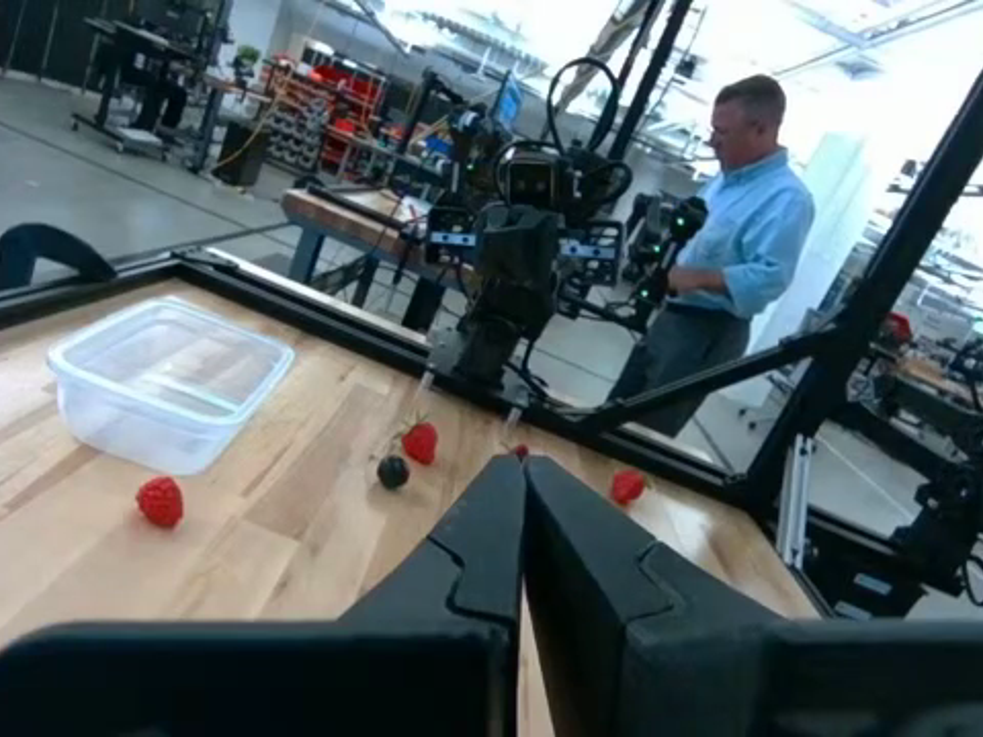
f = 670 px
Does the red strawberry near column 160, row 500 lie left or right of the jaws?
Left.
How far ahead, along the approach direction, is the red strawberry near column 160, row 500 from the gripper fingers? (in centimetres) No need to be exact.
Roughly 22 cm.
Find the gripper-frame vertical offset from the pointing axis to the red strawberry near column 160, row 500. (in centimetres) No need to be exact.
Down: 14 cm.
